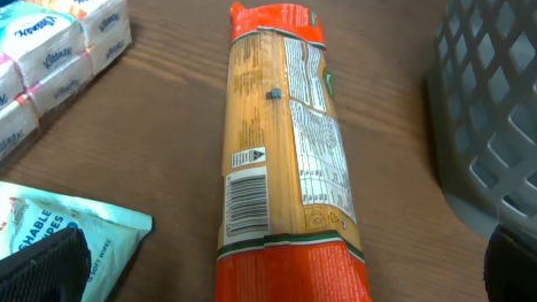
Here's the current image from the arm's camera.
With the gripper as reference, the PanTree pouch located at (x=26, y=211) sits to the left.
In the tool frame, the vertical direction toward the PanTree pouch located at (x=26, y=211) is down.
